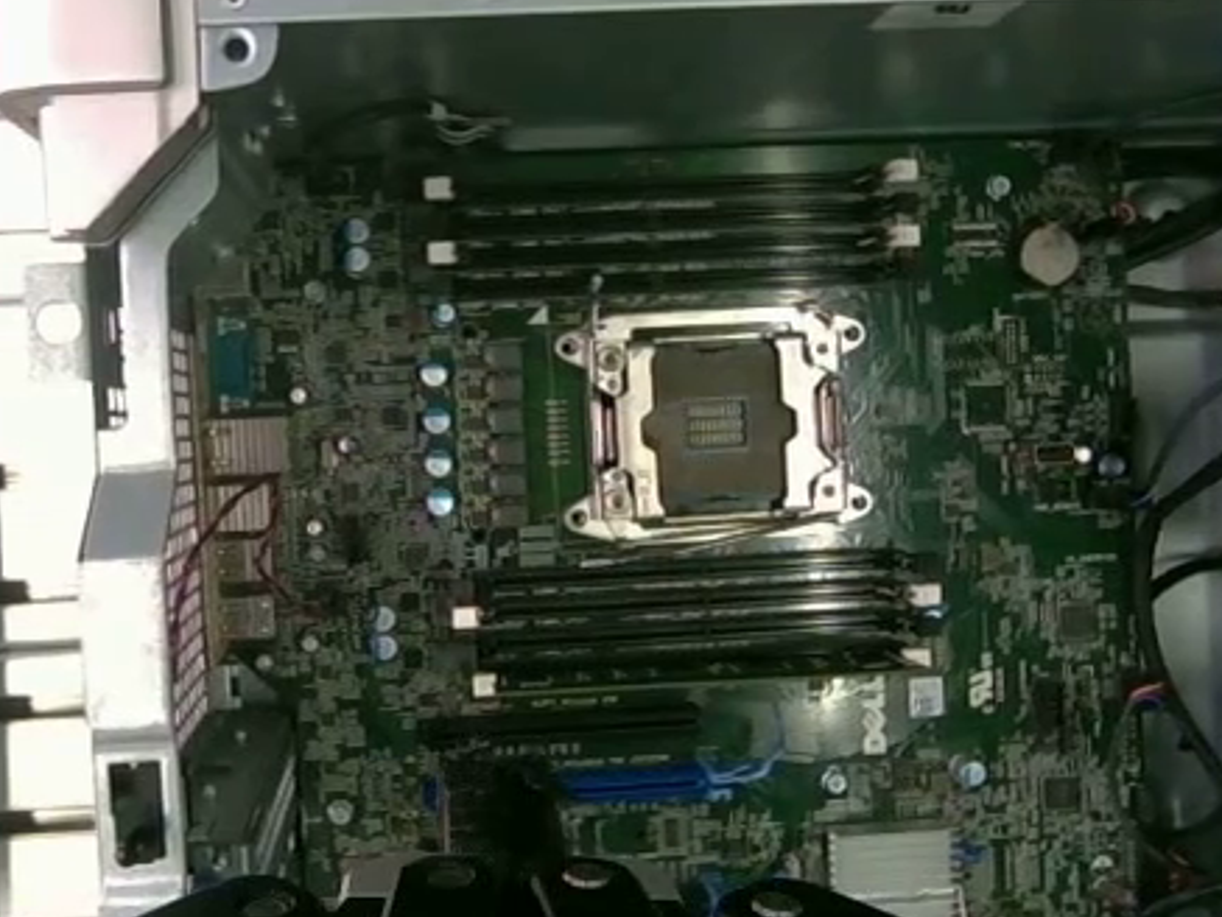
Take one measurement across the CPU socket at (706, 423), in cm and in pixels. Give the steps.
Physical span: about 8.1 cm
Edge pixels: (592, 429), (838, 418)
Span in the image = sqrt((838 - 592)^2 + (429 - 418)^2) = 246 px
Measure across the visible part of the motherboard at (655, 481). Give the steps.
Physical span: about 23.3 cm
Edge pixels: (651, 156), (660, 863)
Span in the image = sqrt((660 - 651)^2 + (863 - 156)^2) = 707 px
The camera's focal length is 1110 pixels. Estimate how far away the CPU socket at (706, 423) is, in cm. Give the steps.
Depth = focal length * physical span / span in the image = 1110 * 8.1 / 246 = 36.5 cm
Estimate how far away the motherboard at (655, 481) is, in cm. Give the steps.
Depth = focal length * physical span / span in the image = 1110 * 23.3 / 707 = 36.6 cm
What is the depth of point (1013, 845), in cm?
36.8
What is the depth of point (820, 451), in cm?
35.9
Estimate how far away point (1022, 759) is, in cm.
36.7
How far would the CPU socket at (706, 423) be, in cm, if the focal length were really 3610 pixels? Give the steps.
Depth = focal length * physical span / span in the image = 3610 * 8.1 / 246 = 118.9 cm
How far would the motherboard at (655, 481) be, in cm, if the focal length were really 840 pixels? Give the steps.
Depth = focal length * physical span / span in the image = 840 * 23.3 / 707 = 27.7 cm
